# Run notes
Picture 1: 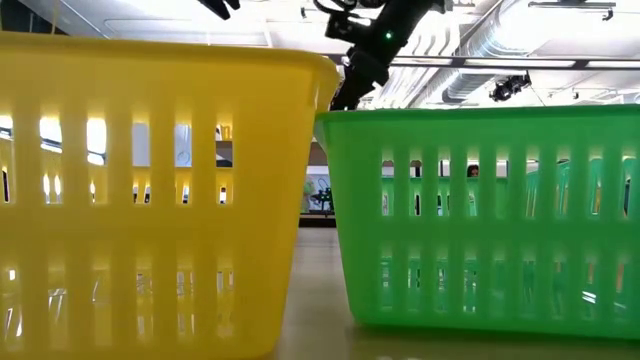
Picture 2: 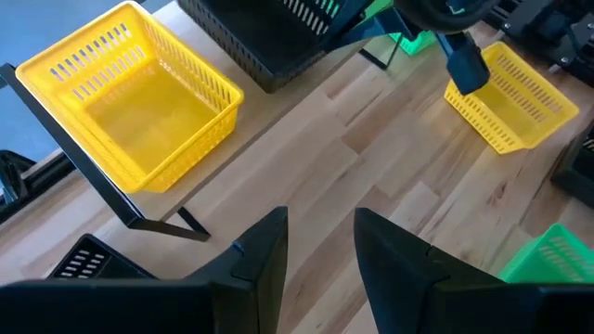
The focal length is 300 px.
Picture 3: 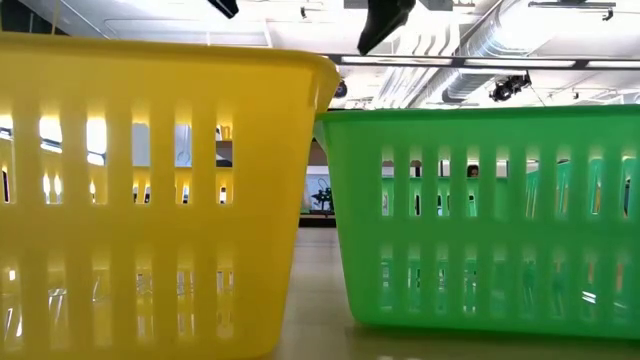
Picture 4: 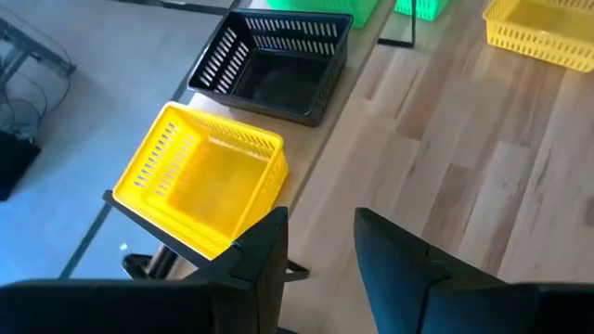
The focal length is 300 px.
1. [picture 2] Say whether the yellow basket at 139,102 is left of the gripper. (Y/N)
Y
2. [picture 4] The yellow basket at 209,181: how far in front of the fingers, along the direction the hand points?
22.1 centimeters
